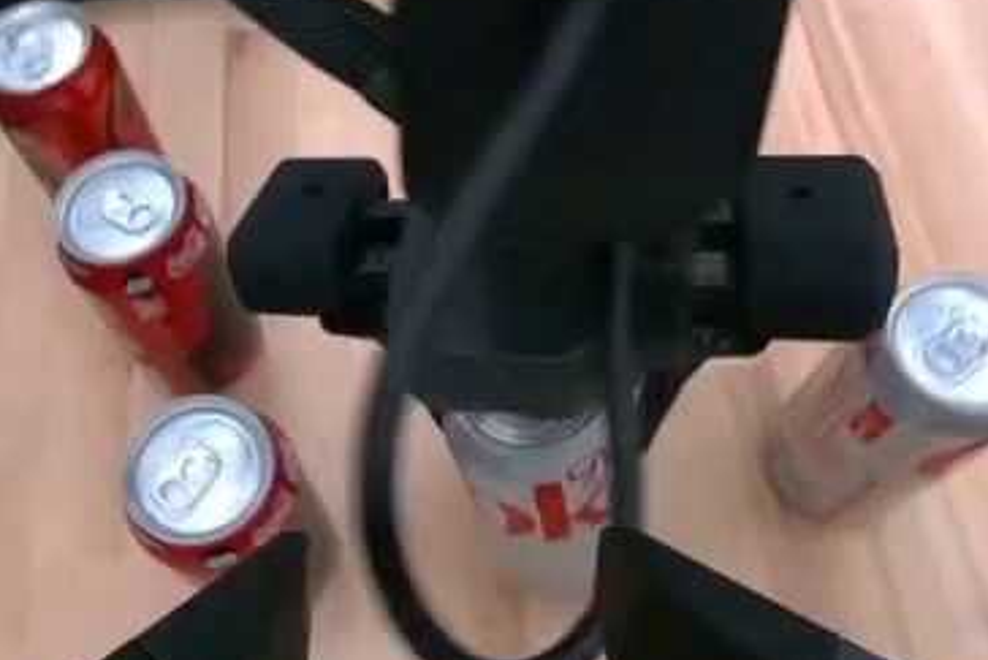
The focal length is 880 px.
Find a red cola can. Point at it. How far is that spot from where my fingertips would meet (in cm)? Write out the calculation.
Where the fingertips would meet: at (465, 559), depth: about 10.9 cm
Red cola can: at (215, 487), depth: about 30.2 cm
Ahead = object depth - fingertip depth = 30.2 - 10.9 = 19.3 cm
Right of the fingertips: about -6.7 cm
Down from the fingertips: about 0.8 cm
Total distance = sqrt(ahead^2 + right^2 + down^2) = sqrt(19.3^2 + (-6.7)^2 + 0.8^2) = 20.4 cm
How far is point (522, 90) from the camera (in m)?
0.136
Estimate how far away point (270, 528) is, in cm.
30.6
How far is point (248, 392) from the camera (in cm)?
45.0
